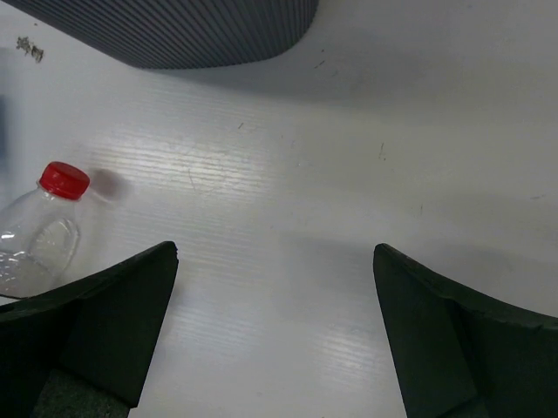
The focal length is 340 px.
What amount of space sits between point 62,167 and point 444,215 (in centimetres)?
29.9

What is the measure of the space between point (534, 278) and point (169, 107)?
1.059 feet

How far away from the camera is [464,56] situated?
10.26 inches

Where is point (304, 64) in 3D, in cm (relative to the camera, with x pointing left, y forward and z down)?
(-1.4, 27.5, -11.4)

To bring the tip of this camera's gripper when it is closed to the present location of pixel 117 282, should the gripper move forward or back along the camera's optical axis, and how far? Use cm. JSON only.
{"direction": "back", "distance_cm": 5.1}

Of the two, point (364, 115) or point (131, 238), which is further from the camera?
point (131, 238)

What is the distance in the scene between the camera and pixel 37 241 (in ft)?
0.88

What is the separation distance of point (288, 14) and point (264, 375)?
277 millimetres

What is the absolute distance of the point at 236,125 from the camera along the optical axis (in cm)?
28.3

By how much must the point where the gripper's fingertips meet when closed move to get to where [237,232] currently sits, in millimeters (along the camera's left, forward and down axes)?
(35, 137, 2)

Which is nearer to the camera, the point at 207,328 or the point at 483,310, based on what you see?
the point at 483,310

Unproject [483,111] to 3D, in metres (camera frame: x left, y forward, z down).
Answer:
(-0.151, 0.260, -0.073)

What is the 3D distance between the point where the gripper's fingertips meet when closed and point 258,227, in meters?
0.14

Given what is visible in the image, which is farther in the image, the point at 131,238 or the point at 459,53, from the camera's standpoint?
the point at 131,238

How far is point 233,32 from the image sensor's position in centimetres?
22.4

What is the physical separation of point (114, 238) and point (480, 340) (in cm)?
30.0

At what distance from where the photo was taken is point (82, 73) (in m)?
0.30

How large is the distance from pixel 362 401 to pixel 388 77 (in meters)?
0.26

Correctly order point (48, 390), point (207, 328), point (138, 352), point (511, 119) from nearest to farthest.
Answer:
1. point (48, 390)
2. point (138, 352)
3. point (511, 119)
4. point (207, 328)

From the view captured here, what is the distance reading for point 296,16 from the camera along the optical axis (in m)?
0.23

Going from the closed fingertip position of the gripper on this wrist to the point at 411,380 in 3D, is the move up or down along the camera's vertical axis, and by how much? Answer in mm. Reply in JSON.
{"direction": "down", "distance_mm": 34}

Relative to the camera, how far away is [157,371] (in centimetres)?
29.9

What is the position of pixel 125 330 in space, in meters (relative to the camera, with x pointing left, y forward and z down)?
(0.049, 0.103, 0.038)

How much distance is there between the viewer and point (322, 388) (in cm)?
28.3

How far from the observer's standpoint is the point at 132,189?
0.29 metres

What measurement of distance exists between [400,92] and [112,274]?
0.24m

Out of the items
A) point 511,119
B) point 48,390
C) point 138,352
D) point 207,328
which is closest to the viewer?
point 48,390
